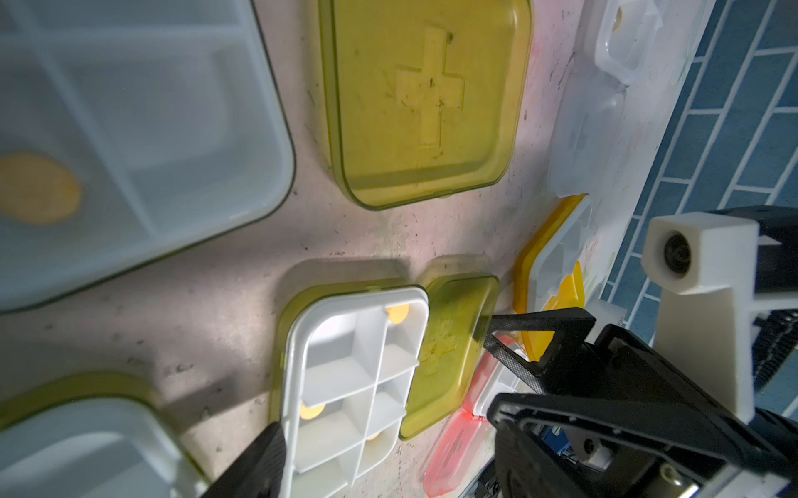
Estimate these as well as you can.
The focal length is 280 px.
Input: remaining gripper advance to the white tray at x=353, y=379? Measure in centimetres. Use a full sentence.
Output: Only counting the approach direction, the white tray at x=353, y=379 is forward of the fingertip plane by 1.9 cm.
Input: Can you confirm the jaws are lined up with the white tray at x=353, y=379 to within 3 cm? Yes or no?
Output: Yes.
